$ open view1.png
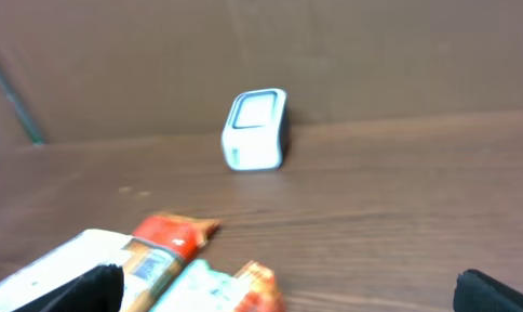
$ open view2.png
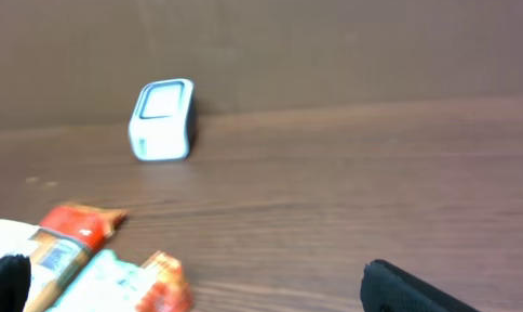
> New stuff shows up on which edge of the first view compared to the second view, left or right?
left
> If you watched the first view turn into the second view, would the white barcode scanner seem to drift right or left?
left
